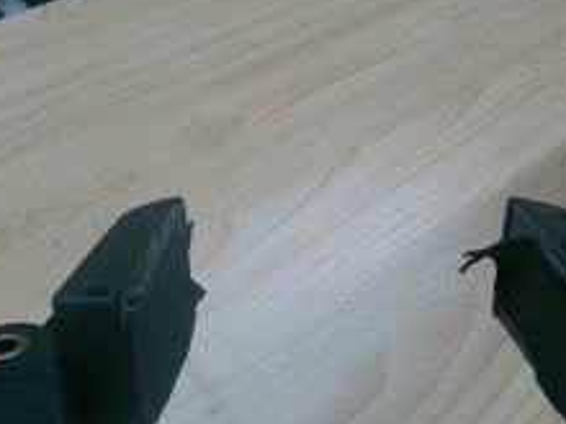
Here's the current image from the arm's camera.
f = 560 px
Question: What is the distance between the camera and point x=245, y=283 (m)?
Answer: 0.256 metres from the camera.

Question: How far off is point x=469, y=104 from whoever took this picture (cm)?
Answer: 33.1 centimetres, roughly.

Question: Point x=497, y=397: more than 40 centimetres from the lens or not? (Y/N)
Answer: N

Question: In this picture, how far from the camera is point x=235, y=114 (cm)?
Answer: I'd estimate 33.0 centimetres.

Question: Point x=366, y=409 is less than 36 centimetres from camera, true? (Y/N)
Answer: Y

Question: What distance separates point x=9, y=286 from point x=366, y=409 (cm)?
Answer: About 17.0 centimetres apart.

